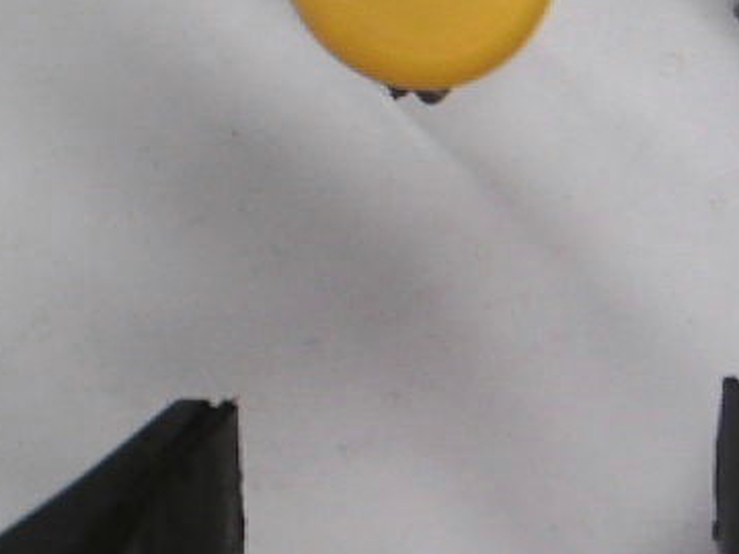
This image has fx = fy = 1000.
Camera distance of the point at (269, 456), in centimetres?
I'd say 22.4 cm.
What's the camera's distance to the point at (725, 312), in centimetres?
Maybe 22.5 cm.
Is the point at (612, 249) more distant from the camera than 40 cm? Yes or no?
No.
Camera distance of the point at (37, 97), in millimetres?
The point at (37, 97) sits about 207 mm away.
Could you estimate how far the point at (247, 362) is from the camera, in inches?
8.7 in.
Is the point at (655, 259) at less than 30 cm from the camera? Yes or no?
Yes.
